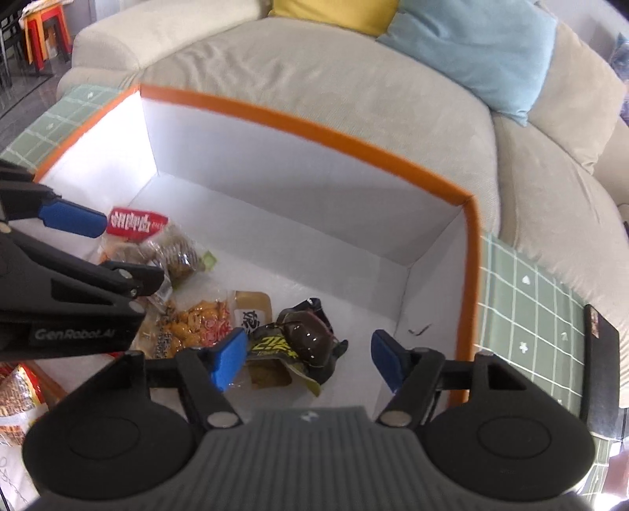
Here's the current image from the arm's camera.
Operator: What depth would a depth sensor at the camera report for the light blue cushion near (483, 51)? Give it in inches.
Robot: 18.8
Operator: What depth would a depth sensor at the camera report for the point at (140, 54)? Give it in inches.
Robot: 16.5
Operator: What depth would a depth sensor at the camera report for the point at (182, 223)? Give it in inches.
Robot: 10.2
Operator: What depth would a depth sensor at the camera report for the point at (443, 479)? Give it in inches.
Robot: 1.4
Operator: What depth would a depth sensor at the camera report for the point at (268, 84)? Give it in inches.
Robot: 15.7
Operator: What depth would a depth sensor at the camera report for the point at (170, 134)? Give it in inches.
Robot: 8.9
Operator: What's the camera's distance to the point at (223, 80)? Give it in inches.
Robot: 15.6
